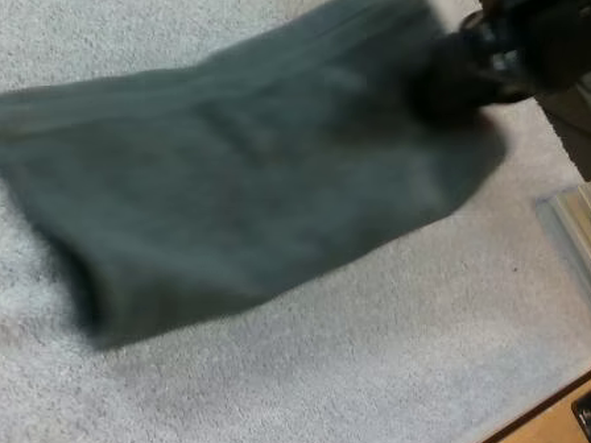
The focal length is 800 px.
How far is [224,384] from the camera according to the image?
0.371 metres

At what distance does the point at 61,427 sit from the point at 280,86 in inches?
9.64

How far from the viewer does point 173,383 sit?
35.6 cm

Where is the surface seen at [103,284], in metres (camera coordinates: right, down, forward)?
(-0.085, 0.028, 0.358)

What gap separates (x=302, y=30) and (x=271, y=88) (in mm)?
66

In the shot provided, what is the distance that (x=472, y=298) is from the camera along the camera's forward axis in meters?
0.506

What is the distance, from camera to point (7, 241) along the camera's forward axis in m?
0.342

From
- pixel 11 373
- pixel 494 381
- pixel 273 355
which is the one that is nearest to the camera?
pixel 11 373

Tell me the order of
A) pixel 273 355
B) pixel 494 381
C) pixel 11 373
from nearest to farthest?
1. pixel 11 373
2. pixel 273 355
3. pixel 494 381

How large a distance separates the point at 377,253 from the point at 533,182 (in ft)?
0.653

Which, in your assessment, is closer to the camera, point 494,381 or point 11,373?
point 11,373

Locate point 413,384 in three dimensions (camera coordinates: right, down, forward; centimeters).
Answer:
(6.5, 9.0, 44.2)

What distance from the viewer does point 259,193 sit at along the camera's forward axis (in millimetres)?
436

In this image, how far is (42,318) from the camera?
1.099ft

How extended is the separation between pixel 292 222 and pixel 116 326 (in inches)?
4.96

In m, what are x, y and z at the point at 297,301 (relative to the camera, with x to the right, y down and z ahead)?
(0.001, 0.042, 0.420)

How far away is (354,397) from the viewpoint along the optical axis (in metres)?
0.412

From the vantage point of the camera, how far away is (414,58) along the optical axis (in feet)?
1.838

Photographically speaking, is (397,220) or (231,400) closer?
(231,400)

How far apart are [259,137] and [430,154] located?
0.455 ft

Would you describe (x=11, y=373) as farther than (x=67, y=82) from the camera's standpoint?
No

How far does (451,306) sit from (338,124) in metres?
0.132

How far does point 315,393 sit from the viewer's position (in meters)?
0.399
